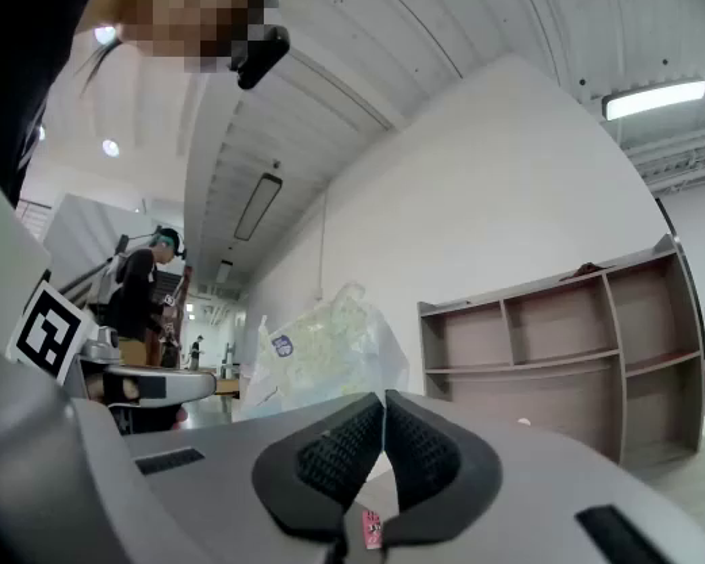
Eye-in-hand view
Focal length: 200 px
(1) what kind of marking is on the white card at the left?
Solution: it has a black and white square pattern, like a fiducial marker.
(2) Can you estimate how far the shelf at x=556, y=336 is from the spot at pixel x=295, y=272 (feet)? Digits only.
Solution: 7.2
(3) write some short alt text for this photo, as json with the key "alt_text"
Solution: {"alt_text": "a black gripper over a grey table, with a big clear plastic bag and a shelving unit against a white wall"}
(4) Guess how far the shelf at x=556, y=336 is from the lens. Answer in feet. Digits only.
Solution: 1.6
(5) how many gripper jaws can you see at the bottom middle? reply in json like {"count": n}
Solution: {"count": 2}
